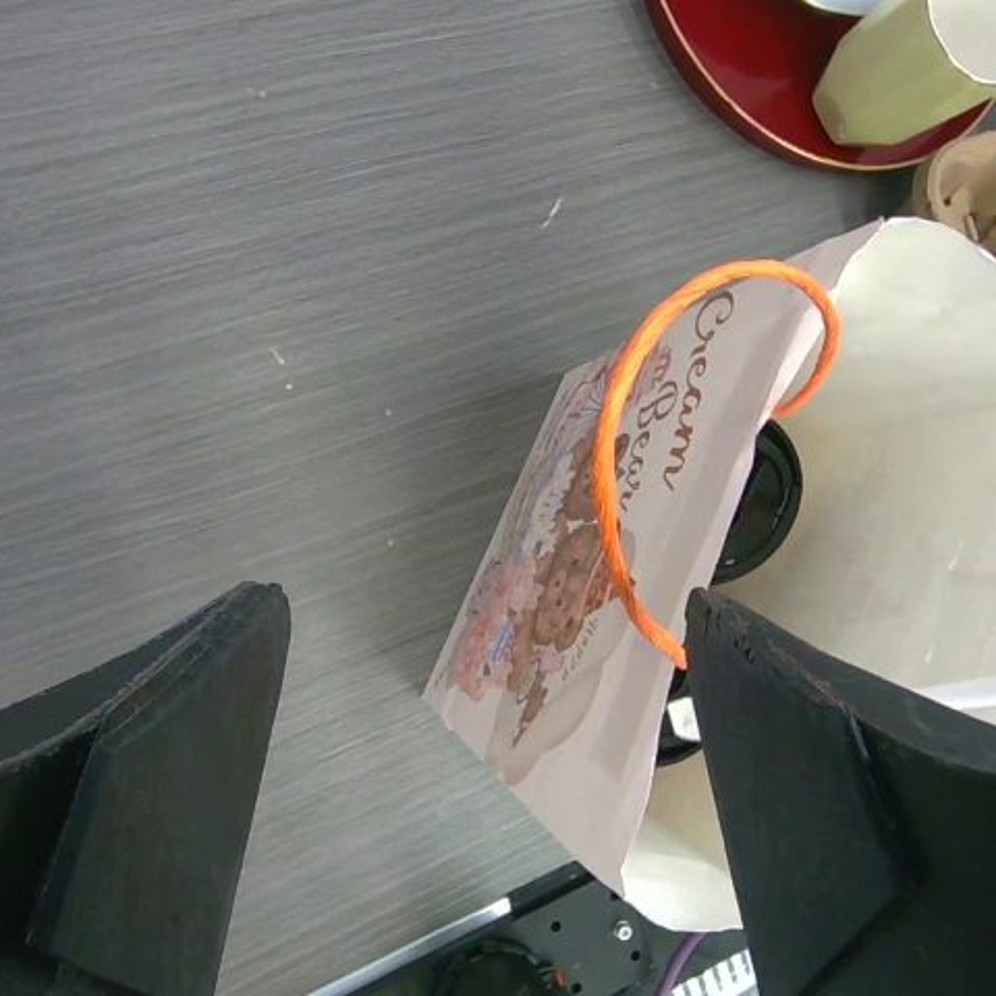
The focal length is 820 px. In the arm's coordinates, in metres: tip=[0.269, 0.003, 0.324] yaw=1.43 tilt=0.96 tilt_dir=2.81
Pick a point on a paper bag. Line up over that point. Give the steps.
Paper bag: at (963, 430)
Going straight down, the gripper lands at: (338, 568)
Offset right in the image ≈ 0.218 m
Offset up in the image ≈ 0.055 m
Image right, in the arm's axes = (cos(yaw), sin(yaw)) = (cos(1.43), sin(1.43)) = (0.140, 0.990)
Image up, in the arm's axes = (-sin(yaw), cos(yaw)) = (-0.990, 0.140)
Move = offset right × image right + offset up × image up = 0.218 × (0.140, 0.990) + 0.055 × (-0.990, 0.140) = (-0.024, 0.224) m
New position = tip + move = (0.269, 0.003) + (-0.024, 0.224) = (0.245, 0.227) m
Distance to move = √((-0.024)² + 0.224²) = 0.225 m
Already lined up (within 0.02 m)? 0.225 ≥ 0.02, so no
